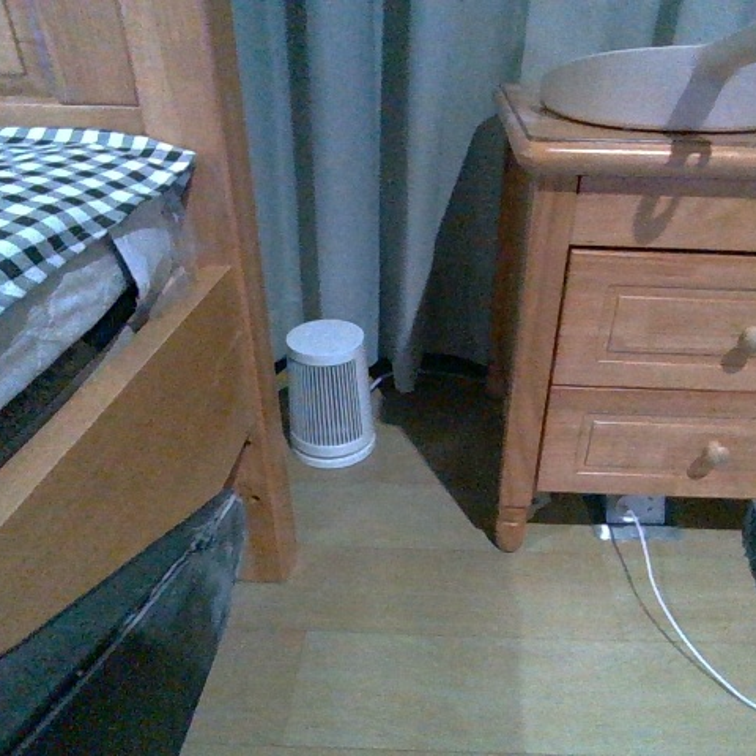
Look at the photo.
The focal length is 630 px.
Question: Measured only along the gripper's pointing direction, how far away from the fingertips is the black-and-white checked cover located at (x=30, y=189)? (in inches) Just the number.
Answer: 11.9

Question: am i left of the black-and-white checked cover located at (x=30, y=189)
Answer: no

